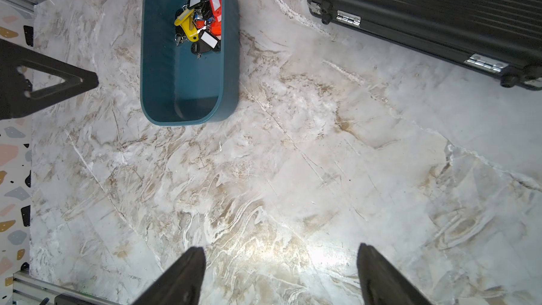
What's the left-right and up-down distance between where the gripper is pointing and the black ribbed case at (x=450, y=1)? right 17.4cm / up 11.5cm
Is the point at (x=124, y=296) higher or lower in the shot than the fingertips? lower
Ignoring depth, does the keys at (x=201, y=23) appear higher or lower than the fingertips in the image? higher
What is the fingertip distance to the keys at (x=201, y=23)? roughly 40.0cm
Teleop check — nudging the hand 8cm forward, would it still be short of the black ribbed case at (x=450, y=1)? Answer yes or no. yes
